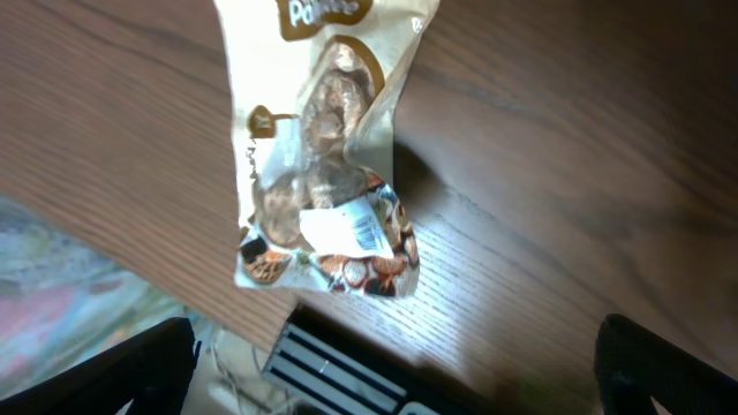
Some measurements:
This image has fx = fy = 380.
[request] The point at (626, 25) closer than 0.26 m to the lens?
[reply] yes
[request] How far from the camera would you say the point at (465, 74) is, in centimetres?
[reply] 22.2 cm
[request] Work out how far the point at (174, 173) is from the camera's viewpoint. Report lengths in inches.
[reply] 11.3 in
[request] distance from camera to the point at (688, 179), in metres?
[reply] 0.212 m
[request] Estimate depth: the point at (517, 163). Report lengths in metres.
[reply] 0.230 m
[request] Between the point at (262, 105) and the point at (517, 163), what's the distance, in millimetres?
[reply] 170 mm
